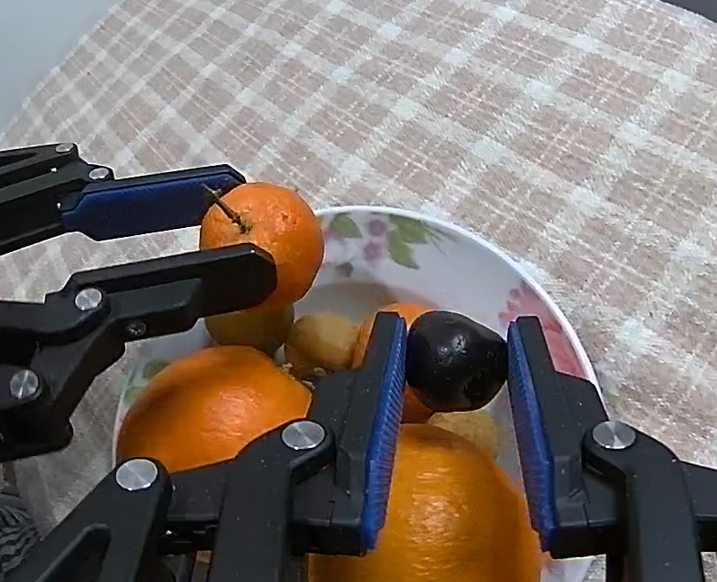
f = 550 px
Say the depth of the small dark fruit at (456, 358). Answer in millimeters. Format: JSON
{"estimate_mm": 118}

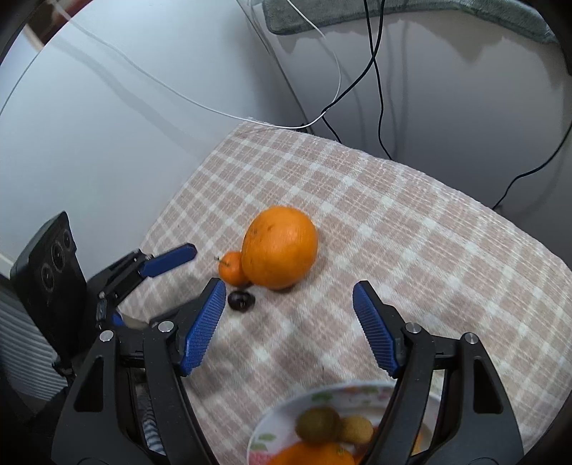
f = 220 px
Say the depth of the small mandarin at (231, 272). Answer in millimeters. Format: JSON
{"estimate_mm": 210}

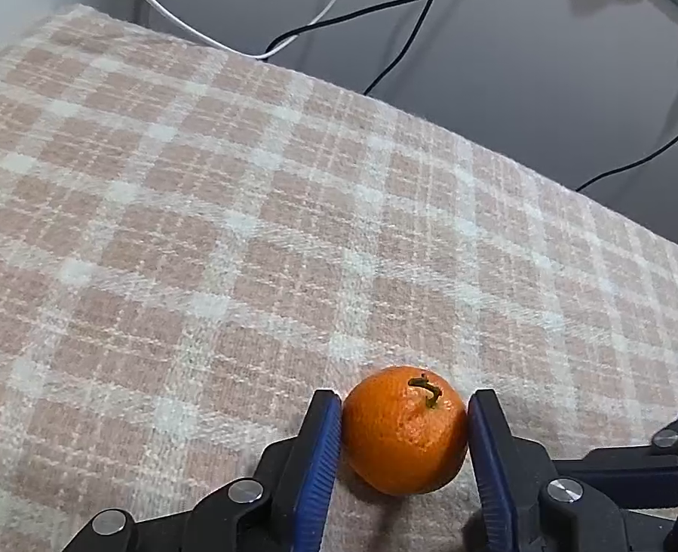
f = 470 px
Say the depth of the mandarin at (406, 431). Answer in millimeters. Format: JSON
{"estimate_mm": 109}

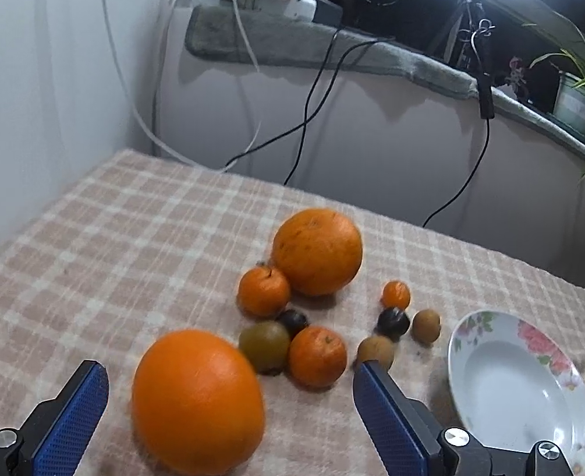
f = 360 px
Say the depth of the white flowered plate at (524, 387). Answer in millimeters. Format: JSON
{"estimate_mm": 251}

